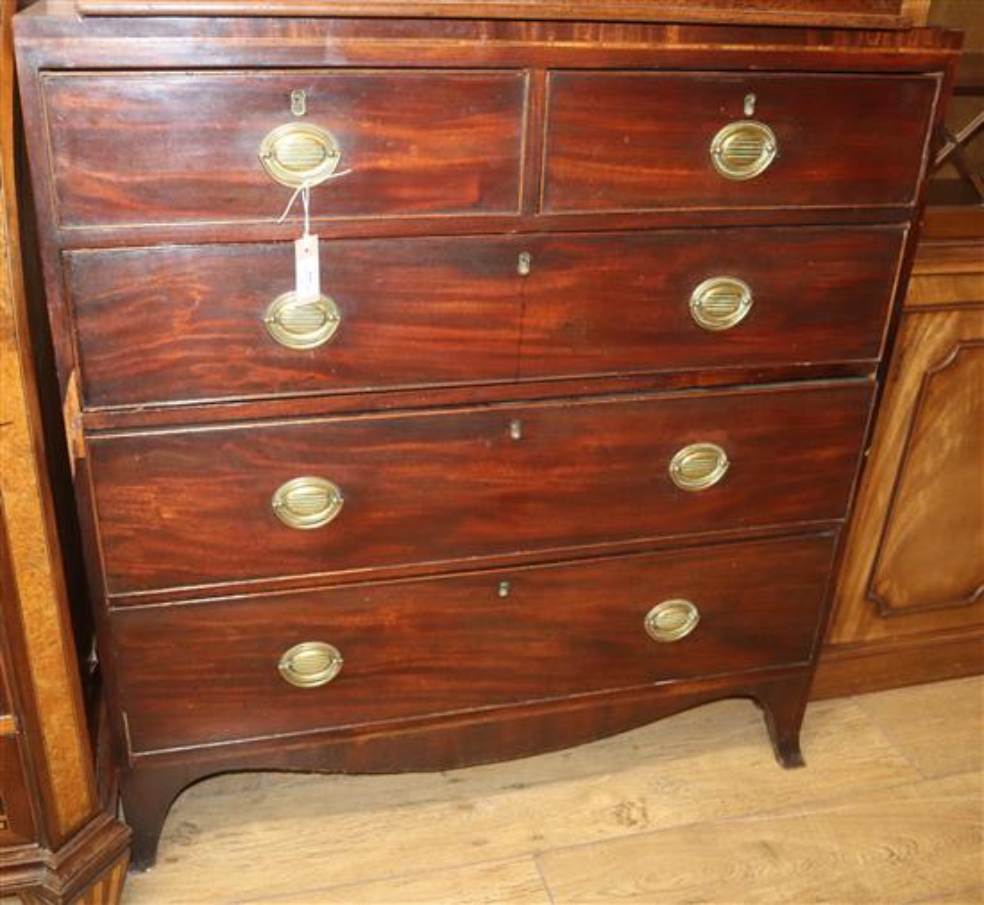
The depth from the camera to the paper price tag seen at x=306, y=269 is 1.7 metres.
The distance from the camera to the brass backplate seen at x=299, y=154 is 1.7 metres.
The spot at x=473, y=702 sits 2.1 metres from the camera.
